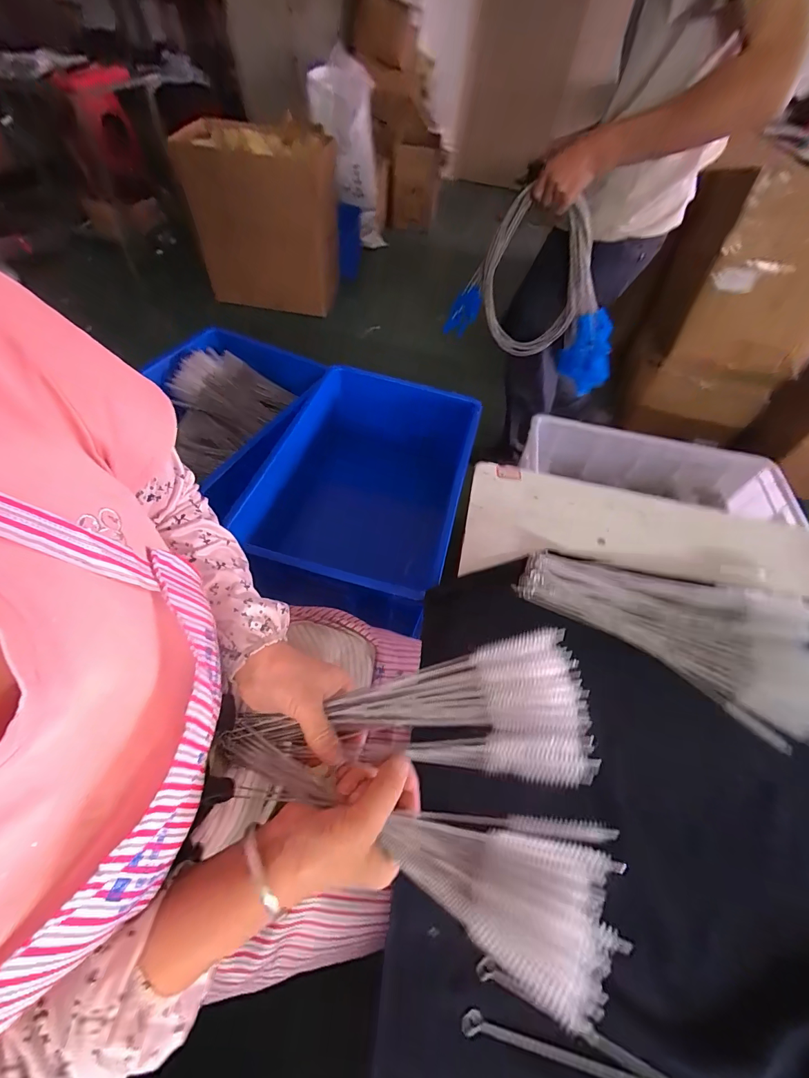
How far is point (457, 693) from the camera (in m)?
0.307
